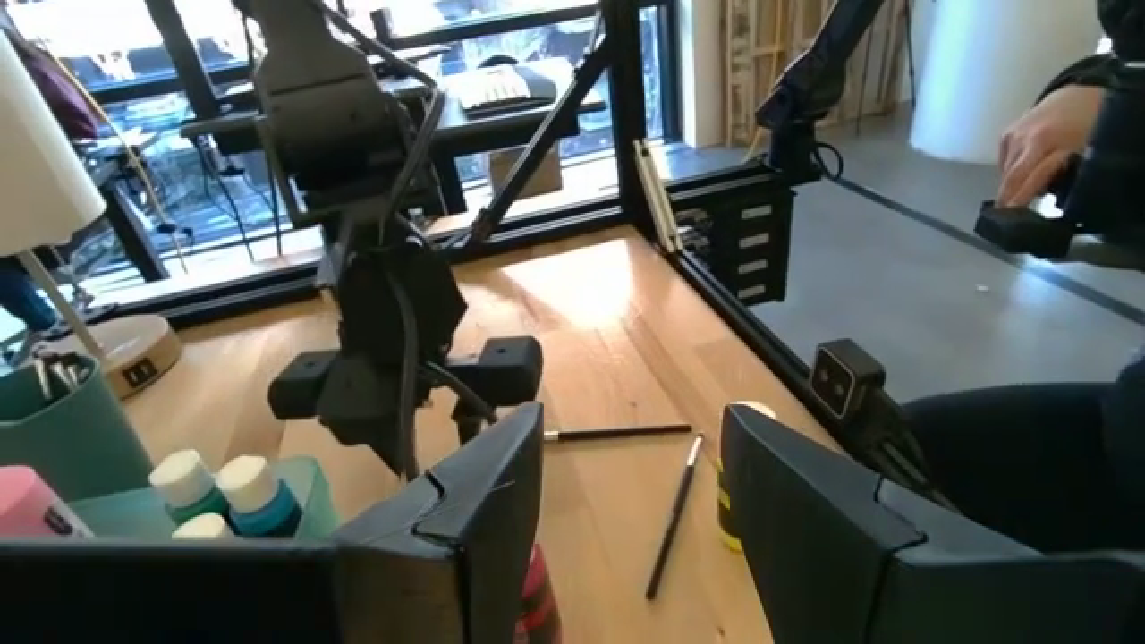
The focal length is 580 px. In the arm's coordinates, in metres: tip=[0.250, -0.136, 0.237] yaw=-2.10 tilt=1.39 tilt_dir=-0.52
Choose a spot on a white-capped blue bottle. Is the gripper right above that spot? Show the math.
White-capped blue bottle: pixel (263, 503)
Going straight down, the gripper lands: below the picture
Error right in the picture: about -0.209 m
Error up in the picture: about 0.150 m
Picture right, in the arm's axes = (cos(yaw), sin(yaw)) = (cos(-2.10), sin(-2.10)) = (-0.505, -0.863)
Picture up, in the arm's axes = (-sin(yaw), cos(yaw)) = (0.863, -0.505)
Move = error right * picture right + error up * picture up = -0.209 * (-0.505, -0.863) + 0.150 * (0.863, -0.505) = (0.235, 0.105) m
Goal = tip + move = (0.250, -0.136) + (0.235, 0.105) = (0.485, -0.031) m
Length of the move = sqrt(0.235^2 + 0.105^2) = 0.257 m
Lined up (within 0.02 m)? 0.257 >= 0.02, so no
